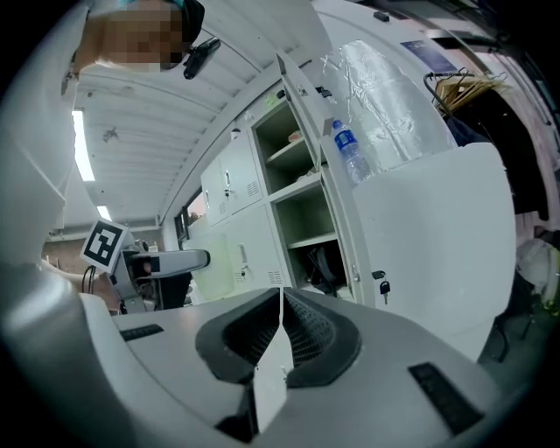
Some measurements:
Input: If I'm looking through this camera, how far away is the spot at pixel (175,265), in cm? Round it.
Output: 14
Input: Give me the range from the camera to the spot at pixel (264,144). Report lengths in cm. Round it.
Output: 67
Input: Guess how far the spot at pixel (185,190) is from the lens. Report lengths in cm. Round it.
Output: 241
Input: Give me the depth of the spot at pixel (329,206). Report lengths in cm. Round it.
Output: 45
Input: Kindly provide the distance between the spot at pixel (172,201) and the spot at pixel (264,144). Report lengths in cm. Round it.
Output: 318
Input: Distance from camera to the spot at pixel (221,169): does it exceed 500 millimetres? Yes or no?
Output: Yes.
